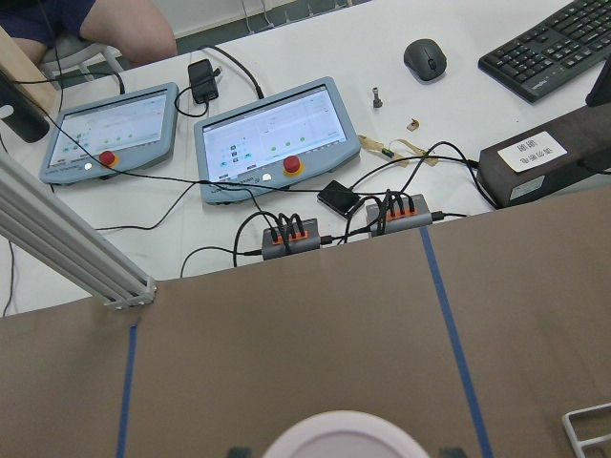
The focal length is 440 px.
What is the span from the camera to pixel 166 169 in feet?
2.922

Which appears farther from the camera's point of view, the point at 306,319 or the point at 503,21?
the point at 503,21

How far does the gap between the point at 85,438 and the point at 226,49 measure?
868mm

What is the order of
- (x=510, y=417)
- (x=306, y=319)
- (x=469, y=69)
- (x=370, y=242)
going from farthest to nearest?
(x=469, y=69) → (x=370, y=242) → (x=306, y=319) → (x=510, y=417)

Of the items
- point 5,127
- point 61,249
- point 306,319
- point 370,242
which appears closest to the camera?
point 61,249

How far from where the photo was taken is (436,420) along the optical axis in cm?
45.7

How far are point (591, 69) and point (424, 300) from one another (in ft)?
1.894

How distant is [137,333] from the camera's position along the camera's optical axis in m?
0.586

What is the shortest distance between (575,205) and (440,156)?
0.830ft

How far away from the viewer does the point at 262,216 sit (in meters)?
0.769

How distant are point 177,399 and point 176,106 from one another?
2.131ft

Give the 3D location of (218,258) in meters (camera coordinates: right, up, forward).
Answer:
(-0.150, -0.052, 0.748)

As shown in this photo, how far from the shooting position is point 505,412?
1.466 ft

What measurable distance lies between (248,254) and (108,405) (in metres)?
0.285

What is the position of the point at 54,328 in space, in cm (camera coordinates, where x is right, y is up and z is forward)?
(-35.4, -14.2, 61.9)

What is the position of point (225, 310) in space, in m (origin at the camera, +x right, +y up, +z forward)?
(-0.106, -0.109, 0.576)

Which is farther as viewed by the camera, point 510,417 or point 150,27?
point 150,27

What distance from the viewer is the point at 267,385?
1.688ft

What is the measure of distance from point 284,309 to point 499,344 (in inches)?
9.96

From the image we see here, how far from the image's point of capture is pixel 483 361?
0.477 metres

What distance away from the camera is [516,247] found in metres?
0.535

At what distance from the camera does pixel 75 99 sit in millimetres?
1069

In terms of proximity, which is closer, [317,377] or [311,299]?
[317,377]
